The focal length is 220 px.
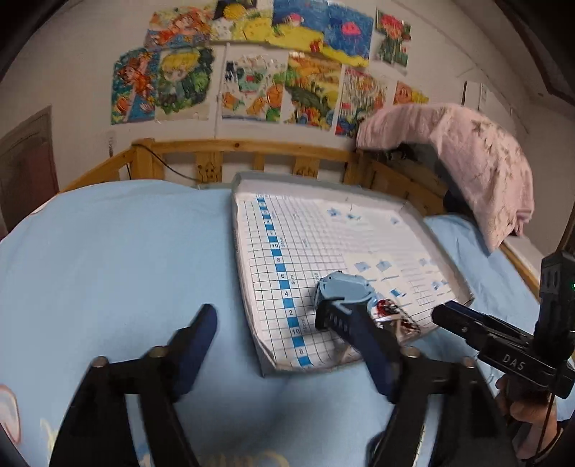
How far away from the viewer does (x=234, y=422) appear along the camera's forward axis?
0.405 ft

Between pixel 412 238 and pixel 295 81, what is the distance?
33.69 inches

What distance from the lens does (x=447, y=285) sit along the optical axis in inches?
12.04

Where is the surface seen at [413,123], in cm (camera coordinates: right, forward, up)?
(43.6, 55.9, 42.8)

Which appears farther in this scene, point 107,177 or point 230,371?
point 107,177

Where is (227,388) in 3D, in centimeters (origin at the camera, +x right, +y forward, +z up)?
(-4.3, 14.2, -10.6)

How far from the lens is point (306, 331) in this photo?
191 mm

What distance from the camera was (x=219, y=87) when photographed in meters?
0.73

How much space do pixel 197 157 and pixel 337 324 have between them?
0.95 metres

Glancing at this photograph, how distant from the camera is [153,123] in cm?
74.7

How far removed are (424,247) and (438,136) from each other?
0.39m

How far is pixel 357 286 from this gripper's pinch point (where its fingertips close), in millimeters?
68

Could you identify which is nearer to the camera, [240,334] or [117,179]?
[240,334]

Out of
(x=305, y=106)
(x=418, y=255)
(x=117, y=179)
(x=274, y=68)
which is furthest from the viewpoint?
(x=305, y=106)

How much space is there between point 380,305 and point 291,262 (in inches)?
4.51

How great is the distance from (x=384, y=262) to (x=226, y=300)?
0.22 metres

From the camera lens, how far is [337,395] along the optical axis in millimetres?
157

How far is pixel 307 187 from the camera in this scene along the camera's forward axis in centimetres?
33.0

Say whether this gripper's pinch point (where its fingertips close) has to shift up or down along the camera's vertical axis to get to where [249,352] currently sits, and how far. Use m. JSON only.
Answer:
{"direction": "down", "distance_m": 0.051}

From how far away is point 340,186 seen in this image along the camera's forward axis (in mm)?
350

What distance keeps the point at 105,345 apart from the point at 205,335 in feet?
0.30

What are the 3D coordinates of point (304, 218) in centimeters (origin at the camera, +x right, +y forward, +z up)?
(2.8, 29.6, 4.3)

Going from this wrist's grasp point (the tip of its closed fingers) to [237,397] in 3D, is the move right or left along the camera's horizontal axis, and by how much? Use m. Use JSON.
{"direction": "left", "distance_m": 0.035}

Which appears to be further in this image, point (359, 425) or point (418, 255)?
point (418, 255)

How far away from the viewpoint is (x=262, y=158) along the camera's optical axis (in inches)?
36.53

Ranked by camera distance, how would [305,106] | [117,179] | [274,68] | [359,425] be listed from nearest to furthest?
[359,425]
[117,179]
[274,68]
[305,106]

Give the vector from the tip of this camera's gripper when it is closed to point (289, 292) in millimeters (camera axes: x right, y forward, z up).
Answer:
(6, 82, -7)
